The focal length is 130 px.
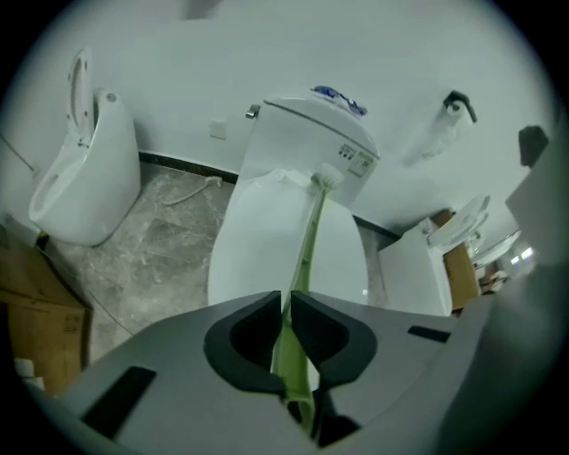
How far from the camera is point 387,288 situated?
84.7 cm

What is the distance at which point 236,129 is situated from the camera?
2.046 ft

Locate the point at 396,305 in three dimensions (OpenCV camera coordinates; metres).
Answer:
(0.817, 0.576, 0.738)

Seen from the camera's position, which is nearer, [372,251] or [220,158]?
[220,158]

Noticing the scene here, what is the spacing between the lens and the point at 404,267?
75.4 cm

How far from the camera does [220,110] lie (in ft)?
1.73

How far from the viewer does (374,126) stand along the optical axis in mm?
471

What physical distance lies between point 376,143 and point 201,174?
117.3 cm

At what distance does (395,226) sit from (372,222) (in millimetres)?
272

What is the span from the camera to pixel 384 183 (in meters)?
0.74

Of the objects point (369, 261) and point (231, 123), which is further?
point (369, 261)

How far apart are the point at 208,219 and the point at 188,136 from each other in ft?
1.85

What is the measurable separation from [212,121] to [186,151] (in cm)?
34.5

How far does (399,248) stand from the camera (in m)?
0.83

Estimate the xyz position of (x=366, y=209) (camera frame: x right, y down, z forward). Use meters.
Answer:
(0.659, -0.144, 0.982)

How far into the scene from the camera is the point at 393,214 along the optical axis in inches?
38.20

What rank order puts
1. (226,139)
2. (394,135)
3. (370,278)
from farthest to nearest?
(370,278) > (226,139) > (394,135)

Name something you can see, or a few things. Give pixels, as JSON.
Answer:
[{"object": "toilet brush", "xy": [308, 240]}]
